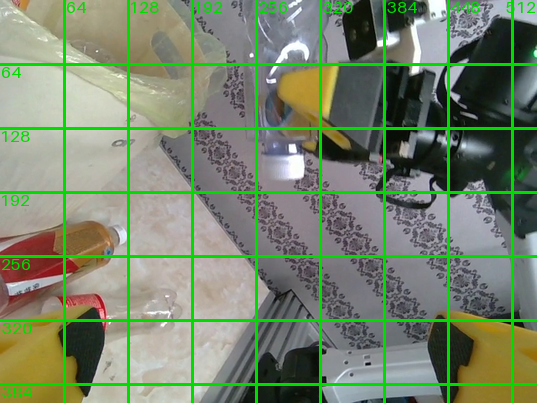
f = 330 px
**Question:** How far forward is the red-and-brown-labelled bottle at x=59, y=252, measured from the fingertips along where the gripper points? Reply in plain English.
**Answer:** The red-and-brown-labelled bottle at x=59, y=252 is 238 millimetres ahead.

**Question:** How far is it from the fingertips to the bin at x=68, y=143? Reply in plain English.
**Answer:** 250 millimetres in a straight line.

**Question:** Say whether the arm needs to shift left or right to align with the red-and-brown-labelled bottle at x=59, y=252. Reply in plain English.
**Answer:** Pretty sure it's left.

